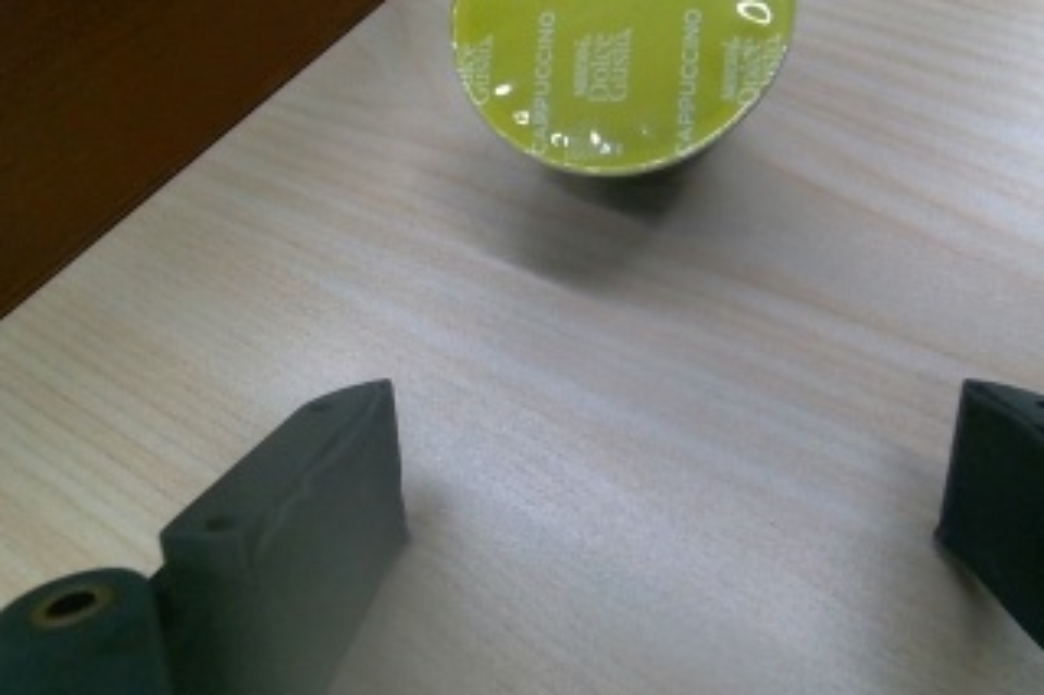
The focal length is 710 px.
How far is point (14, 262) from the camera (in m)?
0.119
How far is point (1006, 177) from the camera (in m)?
0.136
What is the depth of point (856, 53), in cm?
15.3
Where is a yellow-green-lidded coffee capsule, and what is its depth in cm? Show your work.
Pixel: (614, 76)
Endpoints: (461, 81), (771, 81)
Size in pixels = 771 − 461 = 310 px
True size ≈ 4.6 cm
Distance = focal length × true size / size in pixels = 710 × 4.6 / 310 = 10.5 cm
